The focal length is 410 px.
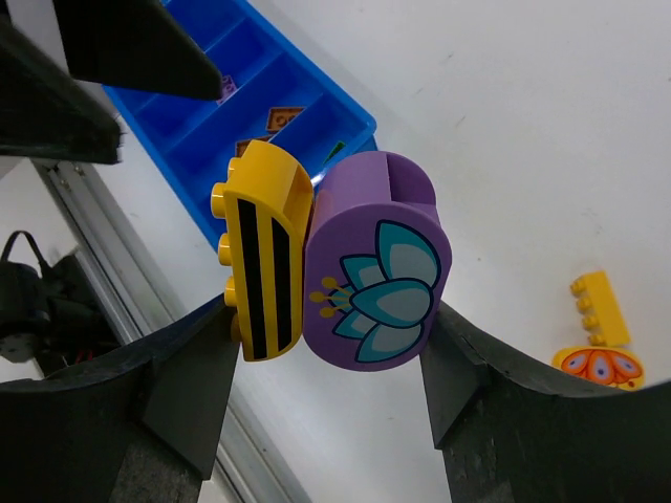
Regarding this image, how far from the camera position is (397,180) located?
0.403 ft

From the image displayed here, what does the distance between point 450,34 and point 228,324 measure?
0.493 m

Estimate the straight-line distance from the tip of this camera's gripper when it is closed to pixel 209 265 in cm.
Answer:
37.4

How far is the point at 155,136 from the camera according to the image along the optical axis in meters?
0.505

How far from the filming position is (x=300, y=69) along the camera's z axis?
44.8cm

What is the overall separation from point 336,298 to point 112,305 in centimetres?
48.4

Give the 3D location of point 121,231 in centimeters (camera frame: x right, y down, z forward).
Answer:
(-29.5, -2.3, 53.9)

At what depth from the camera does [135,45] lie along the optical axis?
18.4 cm

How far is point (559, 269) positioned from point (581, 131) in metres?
0.151

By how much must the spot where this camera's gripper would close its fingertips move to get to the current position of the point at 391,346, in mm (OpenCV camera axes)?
(20, 11, -24)

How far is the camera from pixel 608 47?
444 mm

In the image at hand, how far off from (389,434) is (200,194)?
33.2 cm

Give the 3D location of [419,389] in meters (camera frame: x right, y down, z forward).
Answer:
(0.072, 0.136, 0.395)

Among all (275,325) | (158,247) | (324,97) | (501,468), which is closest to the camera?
(501,468)

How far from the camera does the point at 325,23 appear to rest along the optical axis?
0.547 meters

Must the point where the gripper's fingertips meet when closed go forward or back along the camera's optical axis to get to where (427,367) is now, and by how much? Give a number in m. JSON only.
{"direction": "back", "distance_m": 0.022}

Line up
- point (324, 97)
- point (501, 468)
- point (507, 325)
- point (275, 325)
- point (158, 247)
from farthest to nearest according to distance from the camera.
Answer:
point (158, 247) > point (324, 97) > point (507, 325) > point (275, 325) > point (501, 468)

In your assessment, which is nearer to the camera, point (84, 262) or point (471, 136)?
point (471, 136)

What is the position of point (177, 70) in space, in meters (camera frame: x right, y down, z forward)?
(-0.077, -0.082, 0.188)

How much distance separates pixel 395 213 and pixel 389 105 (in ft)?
1.396

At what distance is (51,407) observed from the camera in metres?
0.053

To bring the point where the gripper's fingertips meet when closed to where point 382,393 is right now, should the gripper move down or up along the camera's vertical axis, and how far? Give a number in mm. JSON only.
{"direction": "down", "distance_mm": 123}

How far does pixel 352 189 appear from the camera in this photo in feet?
0.343

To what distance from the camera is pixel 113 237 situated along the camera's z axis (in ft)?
1.772

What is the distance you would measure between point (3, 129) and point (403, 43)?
1.575ft

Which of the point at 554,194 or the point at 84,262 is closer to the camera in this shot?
the point at 554,194

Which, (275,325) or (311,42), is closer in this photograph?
(275,325)
